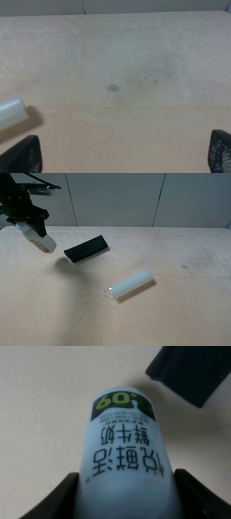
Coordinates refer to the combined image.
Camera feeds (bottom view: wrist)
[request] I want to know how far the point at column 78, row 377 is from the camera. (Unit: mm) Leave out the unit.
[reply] 202
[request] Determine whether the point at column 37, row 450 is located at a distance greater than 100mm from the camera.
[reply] yep
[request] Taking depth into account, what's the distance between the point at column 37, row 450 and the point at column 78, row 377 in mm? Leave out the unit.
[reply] 101
